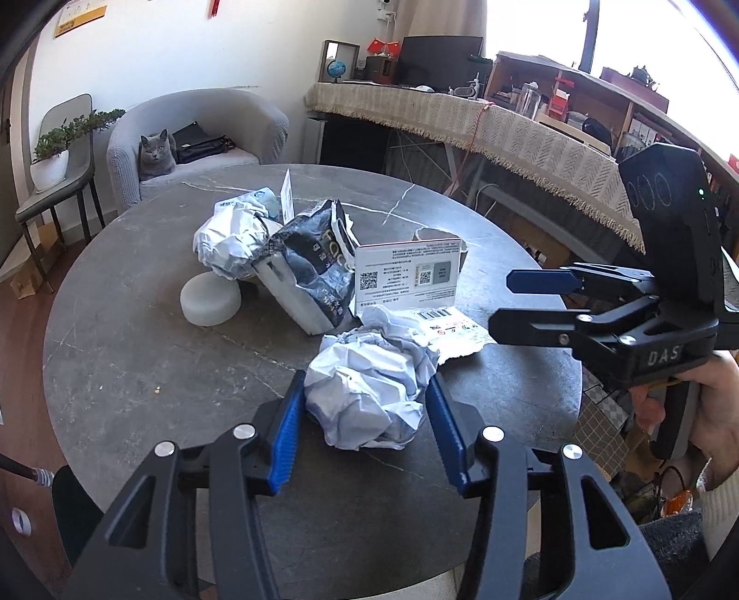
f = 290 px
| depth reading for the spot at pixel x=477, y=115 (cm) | 71.8 |
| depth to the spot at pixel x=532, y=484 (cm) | 6.0 |
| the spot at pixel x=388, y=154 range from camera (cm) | 164.8 |
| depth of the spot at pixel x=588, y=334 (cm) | 9.9 |
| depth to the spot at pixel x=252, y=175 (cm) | 34.3 |
